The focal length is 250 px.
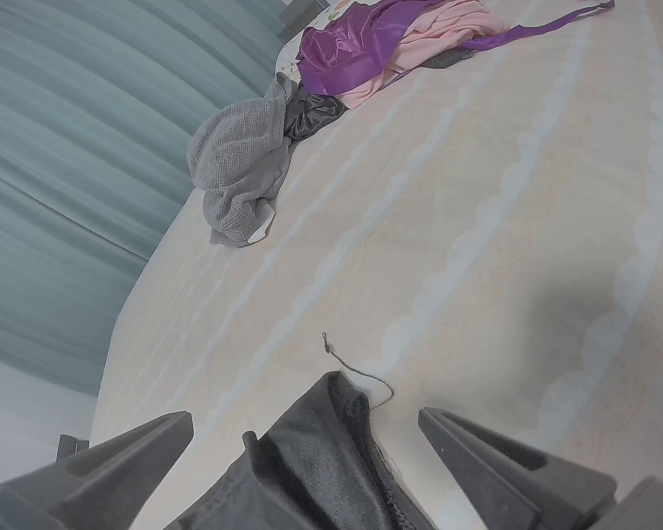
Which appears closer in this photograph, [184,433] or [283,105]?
[184,433]

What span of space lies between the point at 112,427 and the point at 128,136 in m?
1.333

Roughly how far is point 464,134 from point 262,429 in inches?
9.95

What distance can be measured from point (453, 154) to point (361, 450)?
188 mm

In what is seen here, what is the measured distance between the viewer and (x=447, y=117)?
0.184 metres

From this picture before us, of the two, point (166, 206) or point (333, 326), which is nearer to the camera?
point (333, 326)

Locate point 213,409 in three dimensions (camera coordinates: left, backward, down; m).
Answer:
(0.103, -0.184, 0.128)

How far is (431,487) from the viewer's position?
77 millimetres

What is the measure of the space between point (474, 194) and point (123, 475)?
0.638 ft

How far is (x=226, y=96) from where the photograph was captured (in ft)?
3.700

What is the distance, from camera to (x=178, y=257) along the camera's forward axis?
0.548 meters

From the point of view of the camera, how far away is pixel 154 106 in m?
0.969

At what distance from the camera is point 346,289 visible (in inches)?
6.40

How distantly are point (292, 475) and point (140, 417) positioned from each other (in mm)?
360

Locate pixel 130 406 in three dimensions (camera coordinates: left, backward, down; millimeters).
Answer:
(382, -334, 266)

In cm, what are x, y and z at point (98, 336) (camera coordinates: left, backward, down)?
(169.8, -130.3, 48.6)

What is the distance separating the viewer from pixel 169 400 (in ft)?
0.795

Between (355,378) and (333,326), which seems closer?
(355,378)

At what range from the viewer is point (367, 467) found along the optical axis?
0.300 feet

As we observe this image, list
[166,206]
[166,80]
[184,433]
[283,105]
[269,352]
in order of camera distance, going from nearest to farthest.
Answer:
[184,433] → [269,352] → [283,105] → [166,80] → [166,206]

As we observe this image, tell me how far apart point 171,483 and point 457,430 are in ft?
0.938

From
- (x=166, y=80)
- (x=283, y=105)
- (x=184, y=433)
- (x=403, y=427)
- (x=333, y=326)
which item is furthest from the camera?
(x=166, y=80)

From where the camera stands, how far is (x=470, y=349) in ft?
0.330
